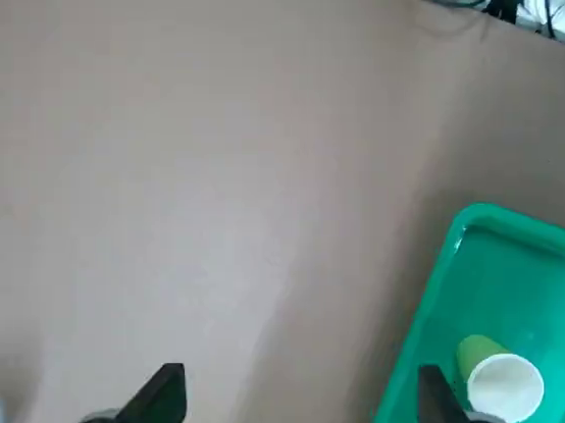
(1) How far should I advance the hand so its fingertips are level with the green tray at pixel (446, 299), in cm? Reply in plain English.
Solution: Moving straight along its axis, the tool tip reaches the level of the green tray at pixel (446, 299) after 32.5 cm.
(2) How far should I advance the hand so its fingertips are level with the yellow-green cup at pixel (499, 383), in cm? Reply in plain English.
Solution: Moving straight along its axis, the tool tip reaches the level of the yellow-green cup at pixel (499, 383) after 23.2 cm.
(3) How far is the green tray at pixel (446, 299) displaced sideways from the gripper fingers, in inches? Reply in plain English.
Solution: The lateral offset of the green tray at pixel (446, 299) from the gripper fingertips is 5.9 in right.
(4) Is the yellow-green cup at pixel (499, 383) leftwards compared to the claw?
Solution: no
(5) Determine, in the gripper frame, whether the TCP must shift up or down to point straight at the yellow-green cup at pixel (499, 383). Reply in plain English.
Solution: In the end effector's frame, the vertical direction toward the yellow-green cup at pixel (499, 383) is down.
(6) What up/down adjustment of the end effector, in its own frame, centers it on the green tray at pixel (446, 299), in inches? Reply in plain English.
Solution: For the arm to point straight at the green tray at pixel (446, 299), its up/down shift in gripper coordinates is 2.4 in down.
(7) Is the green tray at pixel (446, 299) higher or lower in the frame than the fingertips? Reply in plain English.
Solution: In the frame, the green tray at pixel (446, 299) appears higher than the fingertips.
